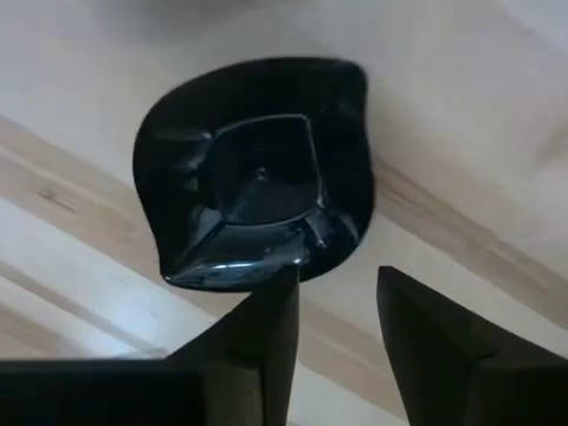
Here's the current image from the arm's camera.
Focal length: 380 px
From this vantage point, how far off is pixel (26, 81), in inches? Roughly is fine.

approximately 7 inches

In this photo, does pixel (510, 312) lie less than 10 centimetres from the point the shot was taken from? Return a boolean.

false

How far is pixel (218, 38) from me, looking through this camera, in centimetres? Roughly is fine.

approximately 15 centimetres

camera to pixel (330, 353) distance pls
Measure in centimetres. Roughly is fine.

approximately 20 centimetres

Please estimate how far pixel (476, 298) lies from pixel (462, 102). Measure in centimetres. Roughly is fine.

approximately 9 centimetres

